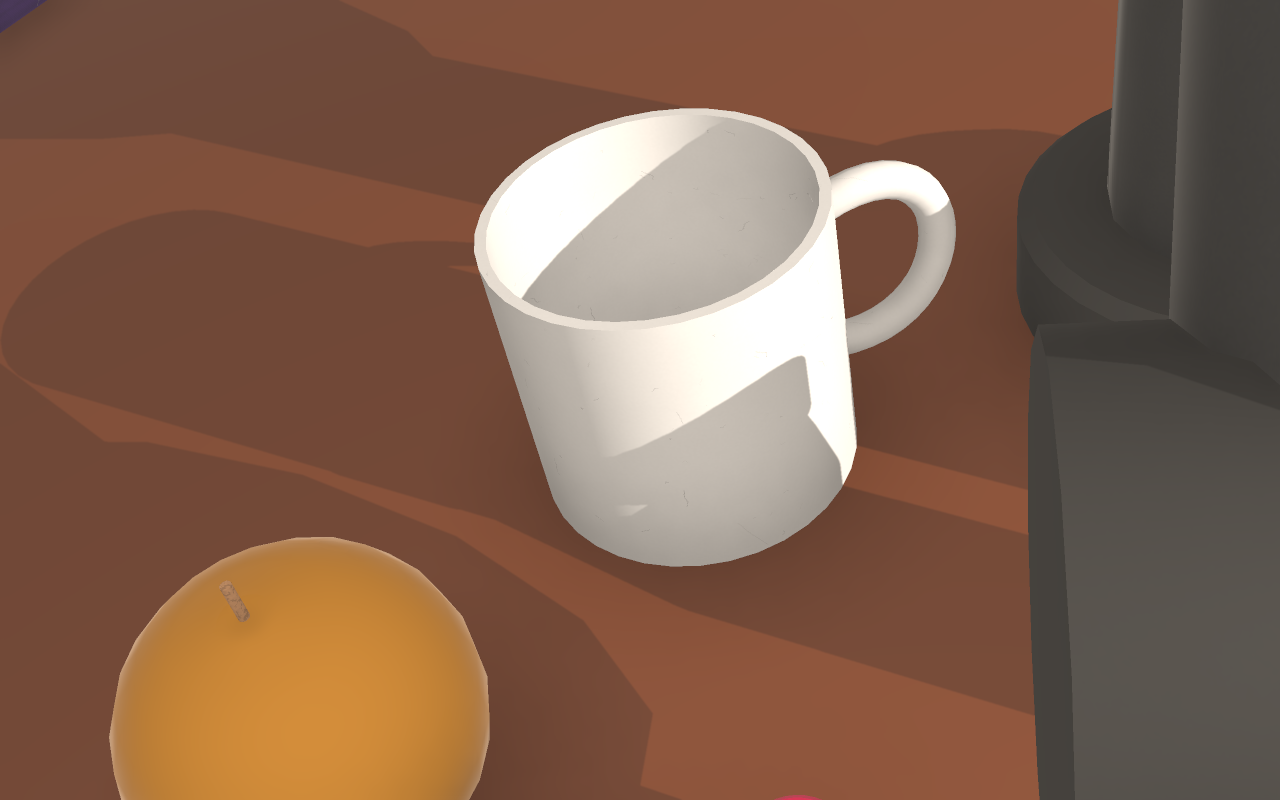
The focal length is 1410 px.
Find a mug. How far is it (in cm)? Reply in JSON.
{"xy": [719, 380], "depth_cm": 32.9}
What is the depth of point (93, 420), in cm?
46.1
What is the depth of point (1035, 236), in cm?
39.2
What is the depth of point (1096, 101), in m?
0.490
